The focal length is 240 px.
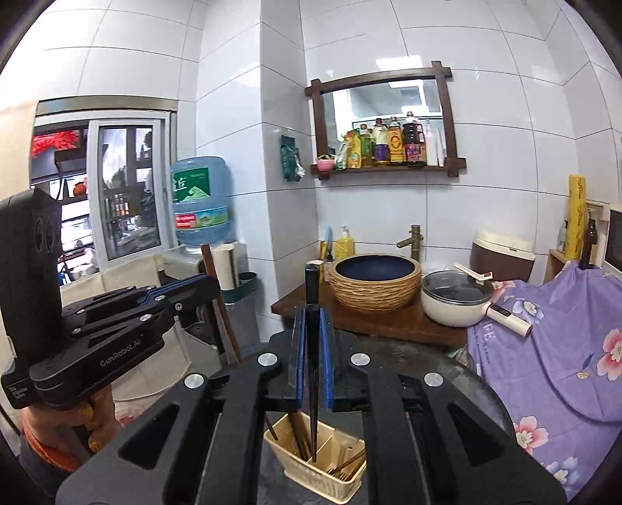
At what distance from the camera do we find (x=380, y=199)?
44.60 inches

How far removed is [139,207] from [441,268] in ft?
5.043

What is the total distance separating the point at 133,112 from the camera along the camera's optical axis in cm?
76.8

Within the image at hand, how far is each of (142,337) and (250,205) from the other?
0.976 m

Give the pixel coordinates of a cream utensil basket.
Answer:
(322,471)

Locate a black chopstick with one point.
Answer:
(311, 310)

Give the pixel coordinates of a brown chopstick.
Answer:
[221,306]

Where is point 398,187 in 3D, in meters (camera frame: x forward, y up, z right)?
(1.073, 0.303, 0.422)

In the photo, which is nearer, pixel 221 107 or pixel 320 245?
pixel 221 107

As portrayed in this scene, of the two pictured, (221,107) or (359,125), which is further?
(359,125)

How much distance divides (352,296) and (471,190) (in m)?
0.739

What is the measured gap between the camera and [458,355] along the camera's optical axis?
0.631 meters

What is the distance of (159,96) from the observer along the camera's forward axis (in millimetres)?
859

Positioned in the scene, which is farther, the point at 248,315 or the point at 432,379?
the point at 248,315

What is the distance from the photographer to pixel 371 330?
77.8 cm

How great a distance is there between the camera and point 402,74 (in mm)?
851

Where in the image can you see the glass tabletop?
(478, 392)

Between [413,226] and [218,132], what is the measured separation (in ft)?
3.401

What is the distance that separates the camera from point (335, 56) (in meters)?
1.012

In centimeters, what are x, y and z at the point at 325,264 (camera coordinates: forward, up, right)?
(119.8, -7.0, 7.5)

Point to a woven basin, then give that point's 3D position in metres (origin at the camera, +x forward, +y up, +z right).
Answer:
(375, 285), at (0.796, -0.120, 0.220)

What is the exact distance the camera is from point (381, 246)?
119.0 centimetres
